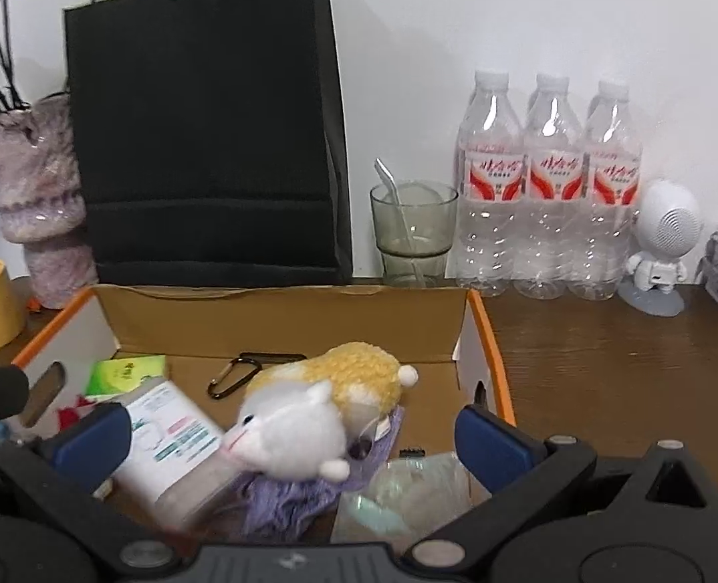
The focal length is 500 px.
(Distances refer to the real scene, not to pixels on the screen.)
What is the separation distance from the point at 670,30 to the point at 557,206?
24.7 centimetres

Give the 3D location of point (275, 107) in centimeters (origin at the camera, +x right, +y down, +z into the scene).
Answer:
(-6.5, -14.9, 37.9)

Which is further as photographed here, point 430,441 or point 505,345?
point 505,345

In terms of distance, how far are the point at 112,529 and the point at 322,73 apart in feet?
1.21

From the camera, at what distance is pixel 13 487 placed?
0.207 feet

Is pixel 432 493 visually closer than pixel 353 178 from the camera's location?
Yes

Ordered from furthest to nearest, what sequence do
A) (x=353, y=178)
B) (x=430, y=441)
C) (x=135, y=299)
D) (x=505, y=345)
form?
(x=353, y=178)
(x=505, y=345)
(x=135, y=299)
(x=430, y=441)

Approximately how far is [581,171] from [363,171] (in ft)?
0.75

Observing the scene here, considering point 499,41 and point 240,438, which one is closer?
point 240,438

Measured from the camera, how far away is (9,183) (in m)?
0.42

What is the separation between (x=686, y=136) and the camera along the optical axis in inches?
17.80

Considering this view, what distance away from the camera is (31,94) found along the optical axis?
0.50m

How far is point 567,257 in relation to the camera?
48.7 centimetres

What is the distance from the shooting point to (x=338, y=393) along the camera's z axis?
29.4cm

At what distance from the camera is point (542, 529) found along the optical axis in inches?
2.39

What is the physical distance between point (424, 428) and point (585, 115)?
0.35 m

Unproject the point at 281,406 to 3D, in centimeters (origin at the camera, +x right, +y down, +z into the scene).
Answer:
(-3.8, 5.7, 24.0)

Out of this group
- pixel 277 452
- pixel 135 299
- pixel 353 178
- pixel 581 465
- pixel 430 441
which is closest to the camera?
pixel 581 465

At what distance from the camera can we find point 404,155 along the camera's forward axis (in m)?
0.51

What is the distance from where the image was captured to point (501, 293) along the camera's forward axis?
0.52 metres

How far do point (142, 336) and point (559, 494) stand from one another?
420 mm

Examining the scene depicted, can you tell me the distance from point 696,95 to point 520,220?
0.884ft

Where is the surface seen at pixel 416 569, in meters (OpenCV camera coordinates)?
(0.008, 0.035, 0.055)
